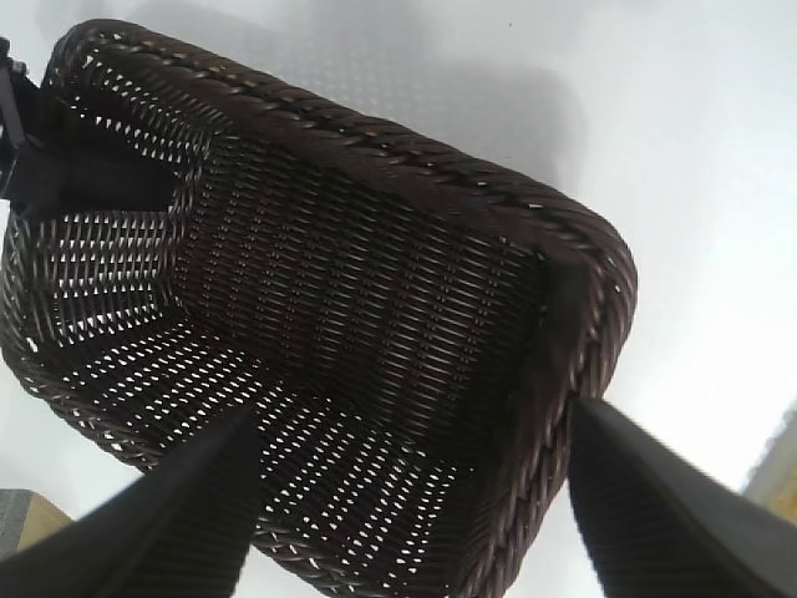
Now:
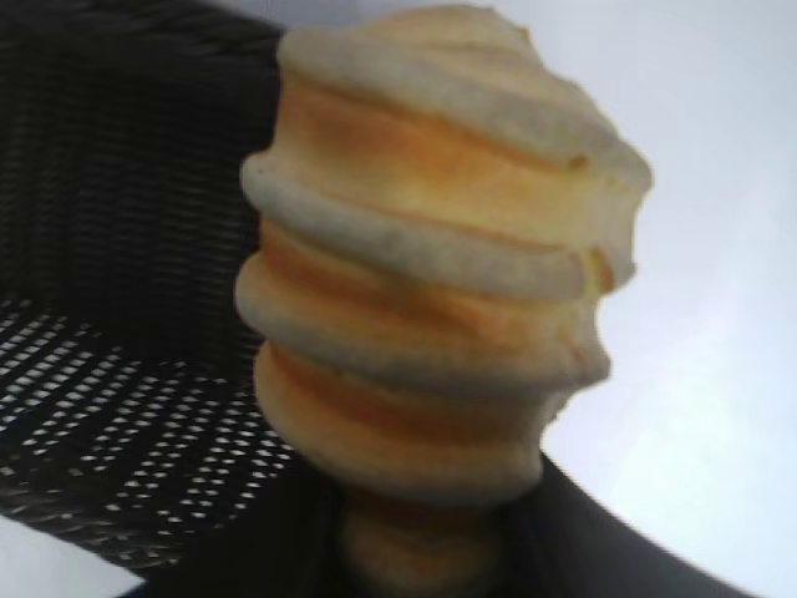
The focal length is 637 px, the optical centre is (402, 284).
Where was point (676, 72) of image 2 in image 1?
[630, 126]
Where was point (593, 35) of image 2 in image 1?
[555, 104]
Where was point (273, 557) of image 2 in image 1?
on the gripper
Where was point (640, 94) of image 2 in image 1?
[600, 147]
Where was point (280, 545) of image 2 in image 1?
on the gripper
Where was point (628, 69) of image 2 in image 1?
[587, 128]
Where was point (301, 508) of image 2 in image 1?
on the gripper
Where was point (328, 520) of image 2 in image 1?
on the gripper
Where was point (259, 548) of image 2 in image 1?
on the gripper
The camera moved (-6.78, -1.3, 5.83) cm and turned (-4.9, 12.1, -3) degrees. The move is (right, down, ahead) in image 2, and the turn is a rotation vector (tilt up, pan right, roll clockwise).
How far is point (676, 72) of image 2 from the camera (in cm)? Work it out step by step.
Same point in image 1: (630, 126)
Lens distortion: small
Without the rotation = (630, 126) rotated by (4.9, -12.1, 3) degrees = (499, 85)
Disparity in x = 499 − 676 = -177 px
Pixels from centre = 499 − 402 = 97 px
Depth = (focal length × move right − pixels from centre × move ahead) ÷ disparity = (637 × (-6.78) − 97 × 5.83) ÷ (-177) = (-4318.86 − 565.51) ÷ (-177) = -4884.37 ÷ (-177) = 27.6 cm
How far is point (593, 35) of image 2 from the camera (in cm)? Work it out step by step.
Same point in image 1: (555, 104)
Lens distortion: small
Without the rotation = (555, 104) rotated by (4.9, -12.1, 3) degrees = (430, 55)
Disparity in x = 430 − 593 = -163 px
Pixels from centre = 430 − 402 = 28 px
Depth = (focal length × move right − pixels from centre × move ahead) ÷ disparity = (637 × (-6.78) − 28 × 5.83) ÷ (-163) = (-4318.86 − 163.24) ÷ (-163) = -4482.1 ÷ (-163) = 27.5 cm
